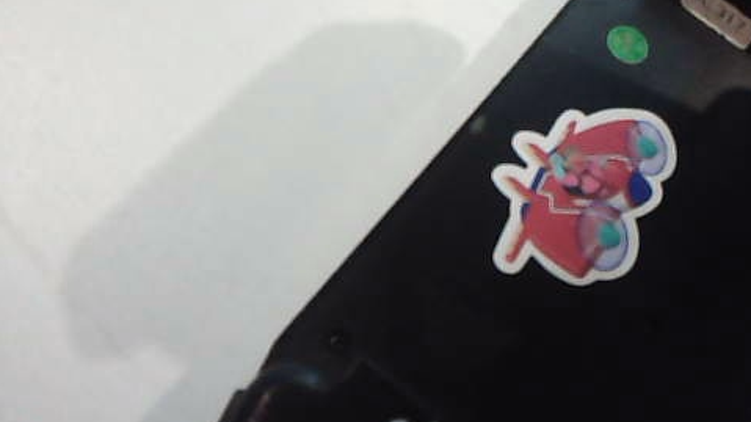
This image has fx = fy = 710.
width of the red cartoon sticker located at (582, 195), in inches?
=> 1.3
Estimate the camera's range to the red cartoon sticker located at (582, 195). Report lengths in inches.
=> 5.5
